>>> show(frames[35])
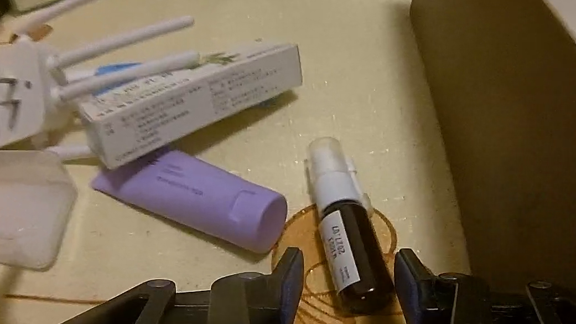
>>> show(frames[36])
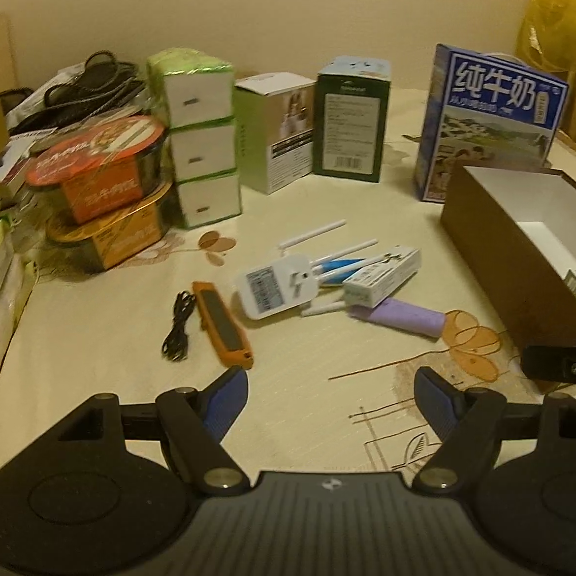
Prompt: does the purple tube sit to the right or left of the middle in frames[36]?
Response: Right

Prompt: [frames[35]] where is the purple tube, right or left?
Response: Left

